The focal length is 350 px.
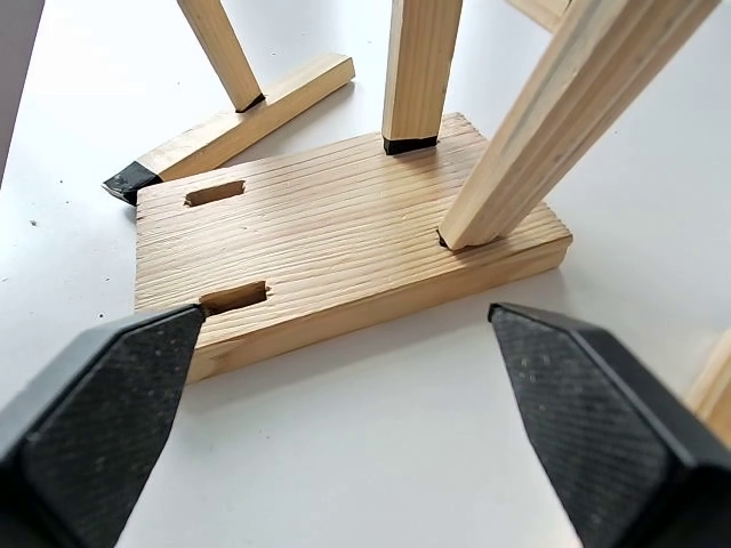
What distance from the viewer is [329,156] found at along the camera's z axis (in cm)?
23.5

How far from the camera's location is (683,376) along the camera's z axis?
16.4 centimetres

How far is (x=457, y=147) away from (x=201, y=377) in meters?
0.209

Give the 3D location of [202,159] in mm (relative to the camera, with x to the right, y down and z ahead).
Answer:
(-119, -101, 261)

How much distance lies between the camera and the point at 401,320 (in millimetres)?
191

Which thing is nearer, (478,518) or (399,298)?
(478,518)

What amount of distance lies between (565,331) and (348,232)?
143 mm

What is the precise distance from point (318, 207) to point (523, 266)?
12.3cm

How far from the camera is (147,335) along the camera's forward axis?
73mm

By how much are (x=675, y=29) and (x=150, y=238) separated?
0.793 feet

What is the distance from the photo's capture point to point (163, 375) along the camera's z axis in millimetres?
79

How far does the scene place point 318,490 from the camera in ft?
0.493

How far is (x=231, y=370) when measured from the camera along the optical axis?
0.182m

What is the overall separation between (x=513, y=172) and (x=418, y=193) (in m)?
0.080

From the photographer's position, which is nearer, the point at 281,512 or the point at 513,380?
the point at 513,380

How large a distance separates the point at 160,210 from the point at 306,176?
93mm

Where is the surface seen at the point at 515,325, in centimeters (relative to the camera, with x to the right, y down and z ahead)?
(3.8, 0.8, 8.6)

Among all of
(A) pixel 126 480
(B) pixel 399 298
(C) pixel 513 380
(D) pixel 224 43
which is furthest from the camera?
(D) pixel 224 43

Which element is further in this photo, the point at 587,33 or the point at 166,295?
the point at 166,295

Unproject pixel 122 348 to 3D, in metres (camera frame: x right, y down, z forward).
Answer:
(-0.045, 0.010, 0.066)

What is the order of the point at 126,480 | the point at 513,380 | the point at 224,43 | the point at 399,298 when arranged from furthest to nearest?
the point at 224,43
the point at 399,298
the point at 513,380
the point at 126,480

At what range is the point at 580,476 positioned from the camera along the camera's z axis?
0.206 feet

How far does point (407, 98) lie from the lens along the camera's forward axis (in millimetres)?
208
